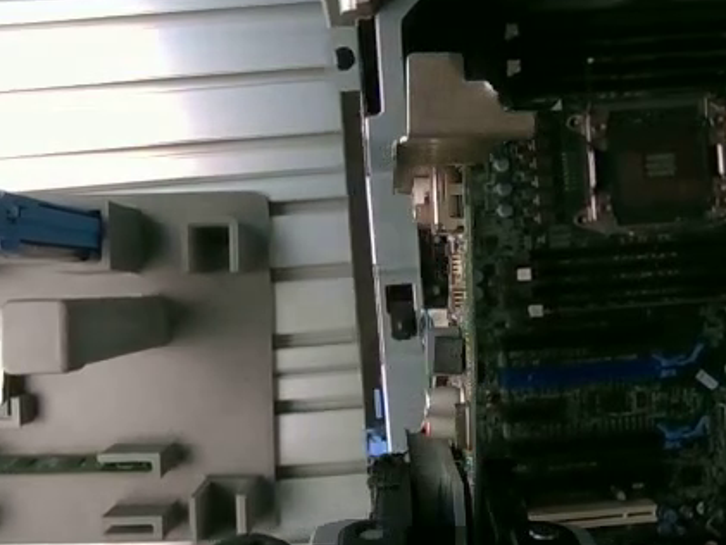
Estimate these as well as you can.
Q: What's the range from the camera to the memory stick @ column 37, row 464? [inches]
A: The memory stick @ column 37, row 464 sits about 15.5 inches away.
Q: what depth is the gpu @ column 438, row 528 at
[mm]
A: It's roughly 130 millimeters from the lens.
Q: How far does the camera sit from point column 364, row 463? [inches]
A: I'd say 16.0 inches.
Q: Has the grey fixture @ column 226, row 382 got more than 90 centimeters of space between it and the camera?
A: No.
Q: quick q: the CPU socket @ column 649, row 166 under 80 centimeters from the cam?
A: Yes.
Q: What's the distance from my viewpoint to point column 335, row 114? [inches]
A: Looks like 16.2 inches.
